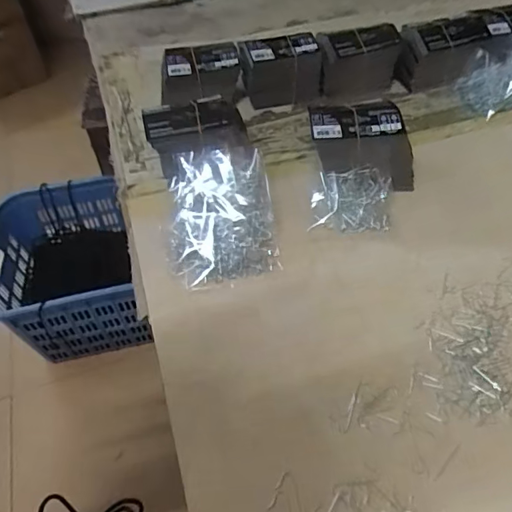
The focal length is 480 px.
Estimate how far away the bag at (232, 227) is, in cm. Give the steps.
Opposite edges: (223, 148), (223, 282)
Physical size ≈ 14.3 cm
Size in pixels = 282 − 148 = 134 px
Distance = focal length × physical size / size in pixels = 480 × 14.3 / 134 = 51.2 cm
